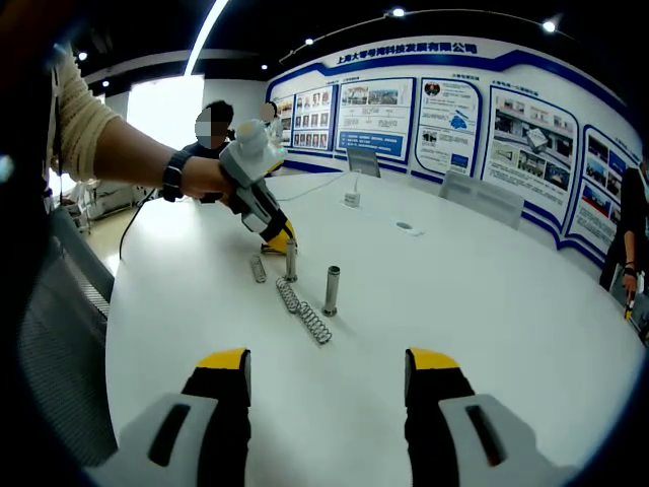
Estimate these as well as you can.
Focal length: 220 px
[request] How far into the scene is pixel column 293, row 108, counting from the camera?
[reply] The depth is 3.214 meters.
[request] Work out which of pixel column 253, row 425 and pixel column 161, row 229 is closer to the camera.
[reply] Pixel column 253, row 425 is closer to the camera.
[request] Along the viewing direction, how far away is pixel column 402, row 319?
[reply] Maybe 0.226 meters.
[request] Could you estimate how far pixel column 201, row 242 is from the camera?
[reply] Around 0.344 meters.
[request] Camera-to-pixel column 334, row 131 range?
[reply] 2.708 meters or so.
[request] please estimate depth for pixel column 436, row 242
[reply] Looks like 0.425 meters.
